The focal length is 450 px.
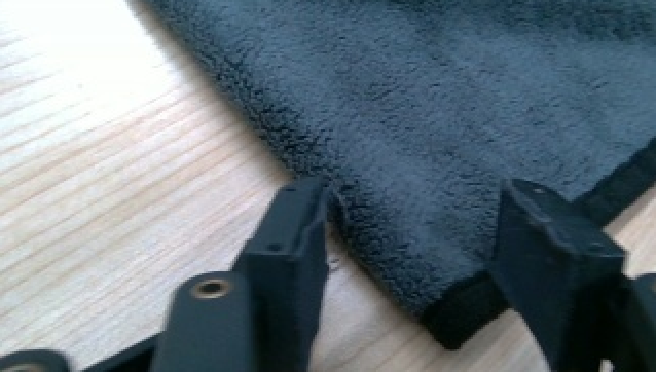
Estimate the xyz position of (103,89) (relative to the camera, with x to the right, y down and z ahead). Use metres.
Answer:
(-0.064, -0.028, 0.137)

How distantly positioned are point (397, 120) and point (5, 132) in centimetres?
10.4

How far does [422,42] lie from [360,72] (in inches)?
1.15

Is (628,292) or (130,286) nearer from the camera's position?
(628,292)

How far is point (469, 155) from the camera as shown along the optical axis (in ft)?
0.376

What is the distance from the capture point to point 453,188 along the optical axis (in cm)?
10.6

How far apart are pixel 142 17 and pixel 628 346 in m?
0.161

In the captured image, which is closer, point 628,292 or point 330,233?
point 628,292

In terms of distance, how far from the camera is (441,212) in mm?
102

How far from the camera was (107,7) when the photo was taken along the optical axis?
15.6cm

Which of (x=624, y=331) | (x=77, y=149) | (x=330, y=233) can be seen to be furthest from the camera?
(x=77, y=149)

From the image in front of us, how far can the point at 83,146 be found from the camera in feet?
0.411

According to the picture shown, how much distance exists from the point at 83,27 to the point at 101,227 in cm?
7.4

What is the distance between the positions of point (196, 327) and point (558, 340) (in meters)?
0.056

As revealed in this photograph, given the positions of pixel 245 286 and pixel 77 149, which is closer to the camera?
pixel 245 286

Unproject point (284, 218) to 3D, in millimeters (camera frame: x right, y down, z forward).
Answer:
(-8, 6, 81)

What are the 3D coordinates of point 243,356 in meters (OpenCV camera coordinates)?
(-0.010, 0.021, 0.056)

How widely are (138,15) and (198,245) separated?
88mm

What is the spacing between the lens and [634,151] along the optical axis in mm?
125

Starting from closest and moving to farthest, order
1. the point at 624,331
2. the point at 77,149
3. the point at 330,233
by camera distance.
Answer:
the point at 624,331
the point at 330,233
the point at 77,149

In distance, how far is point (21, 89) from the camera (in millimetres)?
135

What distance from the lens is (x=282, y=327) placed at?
0.237 ft

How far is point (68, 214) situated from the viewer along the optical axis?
0.375 ft
